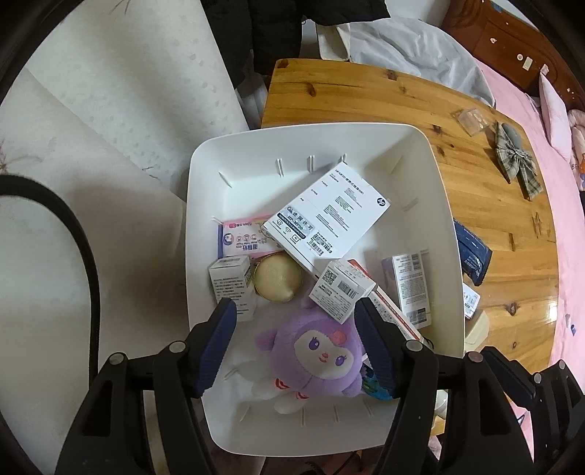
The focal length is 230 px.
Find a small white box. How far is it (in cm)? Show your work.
Position in the image: (230, 274)
Edge pixels: (214, 292), (253, 286)
Size in the image = sqrt((253 - 214)^2 + (292 - 286)^2) = 39 px
Real size: about 3.8 cm
Depth = focal length * real size / size in the image = 230 * 3.8 / 39 = 22.4 cm
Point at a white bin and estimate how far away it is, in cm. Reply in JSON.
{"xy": [246, 174], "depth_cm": 25.5}
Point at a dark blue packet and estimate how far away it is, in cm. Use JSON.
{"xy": [474, 253], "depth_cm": 20.8}
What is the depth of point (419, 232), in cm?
21.6
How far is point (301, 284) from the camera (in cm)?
23.0
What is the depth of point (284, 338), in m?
0.181
